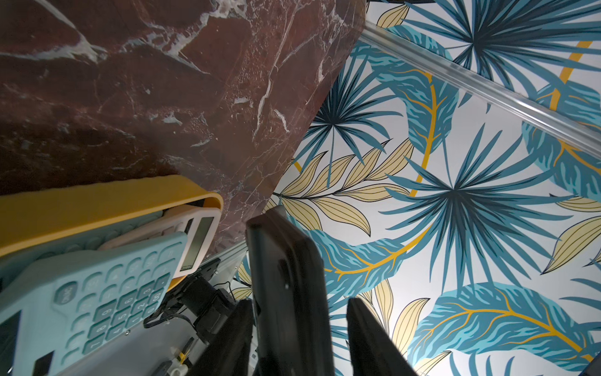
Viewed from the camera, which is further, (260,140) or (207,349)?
(260,140)

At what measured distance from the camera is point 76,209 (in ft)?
0.532

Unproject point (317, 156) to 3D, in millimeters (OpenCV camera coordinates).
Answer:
(59, -101, 729)

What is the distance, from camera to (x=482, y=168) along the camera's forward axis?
602 millimetres

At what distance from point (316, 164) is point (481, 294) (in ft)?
1.951

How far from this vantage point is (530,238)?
1.885 feet

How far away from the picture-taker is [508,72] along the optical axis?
51.6 cm

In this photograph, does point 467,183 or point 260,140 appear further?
point 467,183

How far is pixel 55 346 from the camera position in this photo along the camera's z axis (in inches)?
6.37

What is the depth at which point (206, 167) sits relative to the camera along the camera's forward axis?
1.128ft

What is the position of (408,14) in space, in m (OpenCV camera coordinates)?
(0.271, -0.407, 0.531)

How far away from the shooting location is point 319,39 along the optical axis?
0.426 m

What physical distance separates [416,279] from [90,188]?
759mm

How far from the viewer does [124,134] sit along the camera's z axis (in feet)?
0.674

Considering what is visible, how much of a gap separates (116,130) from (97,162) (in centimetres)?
3.4

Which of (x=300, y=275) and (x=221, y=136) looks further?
(x=221, y=136)

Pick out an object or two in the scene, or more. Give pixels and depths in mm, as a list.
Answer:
- calculator [289, 277]: 84 mm

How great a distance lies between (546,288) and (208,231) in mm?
850
